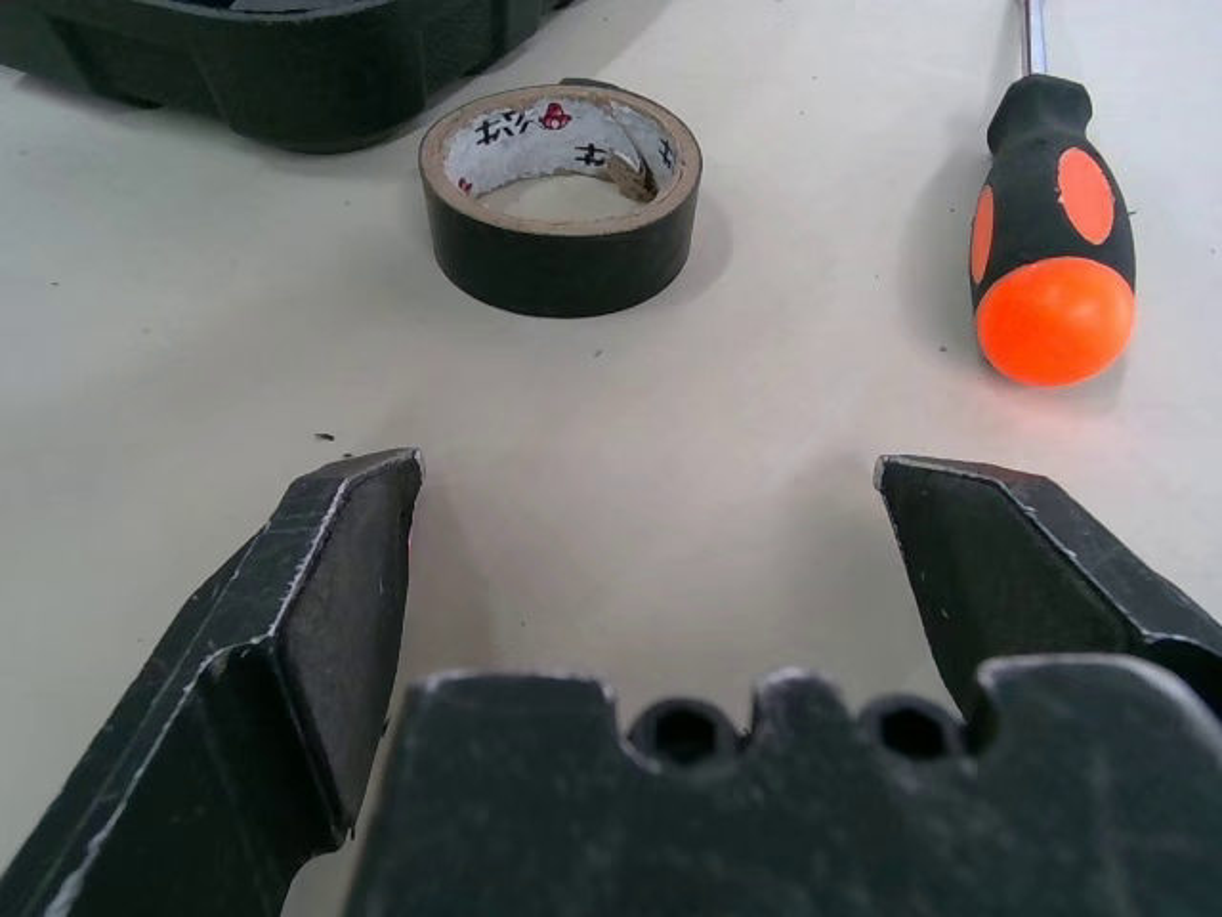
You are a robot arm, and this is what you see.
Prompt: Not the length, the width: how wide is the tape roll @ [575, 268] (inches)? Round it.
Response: Around 2 inches

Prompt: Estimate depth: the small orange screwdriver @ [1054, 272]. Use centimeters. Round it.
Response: Around 12 centimeters

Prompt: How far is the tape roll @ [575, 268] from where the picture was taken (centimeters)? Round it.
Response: Around 13 centimeters

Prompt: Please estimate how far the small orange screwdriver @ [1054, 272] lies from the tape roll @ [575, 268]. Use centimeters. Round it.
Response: Around 7 centimeters

